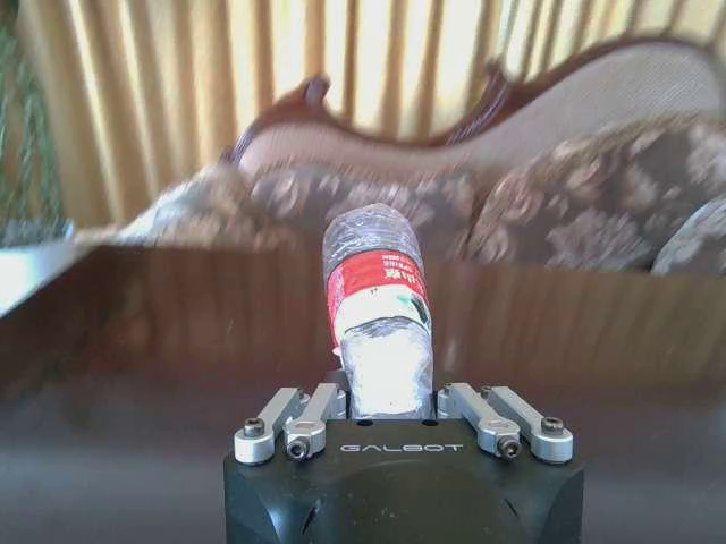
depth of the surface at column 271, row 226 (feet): 4
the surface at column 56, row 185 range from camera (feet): 5
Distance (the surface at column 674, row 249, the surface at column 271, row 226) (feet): 4
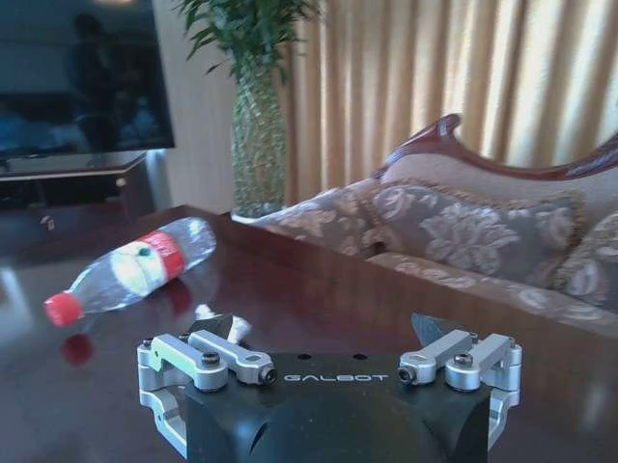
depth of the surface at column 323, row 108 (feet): 8
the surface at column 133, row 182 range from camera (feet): 8
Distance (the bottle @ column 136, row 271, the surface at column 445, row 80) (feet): 7
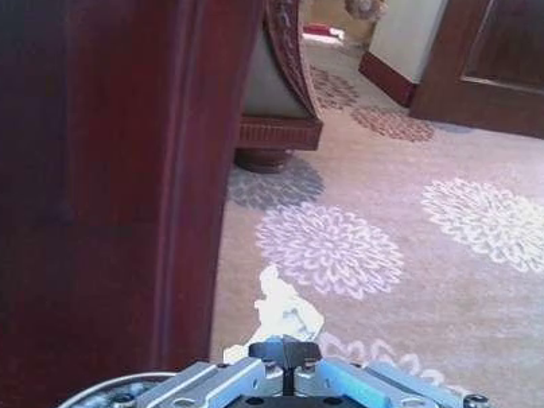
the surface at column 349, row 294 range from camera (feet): 3
